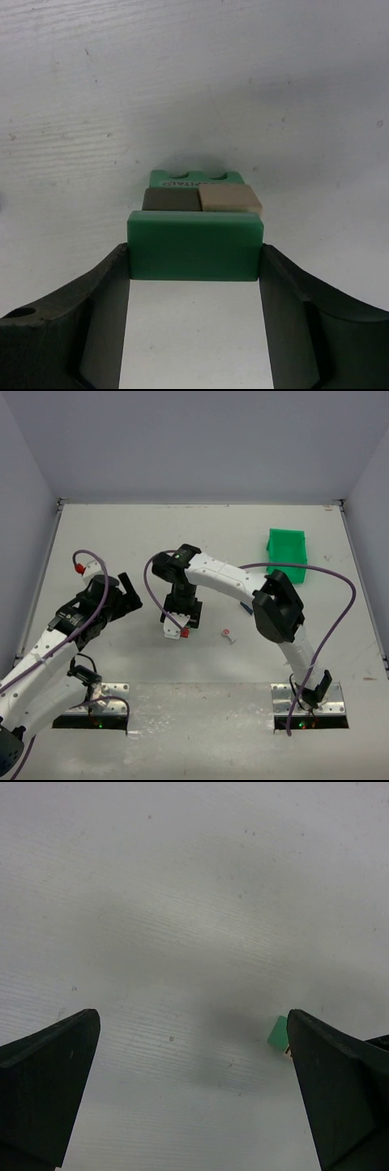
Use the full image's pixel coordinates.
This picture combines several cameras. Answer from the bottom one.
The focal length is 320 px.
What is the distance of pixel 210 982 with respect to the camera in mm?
282

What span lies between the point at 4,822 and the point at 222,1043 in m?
0.243

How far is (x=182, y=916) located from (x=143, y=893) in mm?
37

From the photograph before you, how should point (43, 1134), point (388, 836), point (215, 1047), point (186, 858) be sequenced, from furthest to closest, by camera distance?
1. point (388, 836)
2. point (215, 1047)
3. point (186, 858)
4. point (43, 1134)

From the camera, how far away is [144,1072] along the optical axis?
10.70 inches

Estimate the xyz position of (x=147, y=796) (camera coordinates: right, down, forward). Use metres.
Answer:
(-0.037, -0.144, 0.255)

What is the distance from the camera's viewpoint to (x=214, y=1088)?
292mm

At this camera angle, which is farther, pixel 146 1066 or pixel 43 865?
pixel 146 1066

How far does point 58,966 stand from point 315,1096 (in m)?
0.207

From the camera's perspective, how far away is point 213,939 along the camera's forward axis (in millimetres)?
279

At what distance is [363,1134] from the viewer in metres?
0.076

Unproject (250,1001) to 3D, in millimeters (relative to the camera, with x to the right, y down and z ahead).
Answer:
(53, 23, 294)

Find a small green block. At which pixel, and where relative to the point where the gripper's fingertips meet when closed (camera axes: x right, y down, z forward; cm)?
(278,1030), offset (8.2, 2.6, 14.9)

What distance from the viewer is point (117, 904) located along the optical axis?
25.5 cm

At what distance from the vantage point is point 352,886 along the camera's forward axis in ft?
1.036

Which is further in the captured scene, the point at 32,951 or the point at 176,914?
the point at 176,914

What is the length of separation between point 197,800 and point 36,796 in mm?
123

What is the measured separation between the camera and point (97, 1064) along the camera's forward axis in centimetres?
26.0
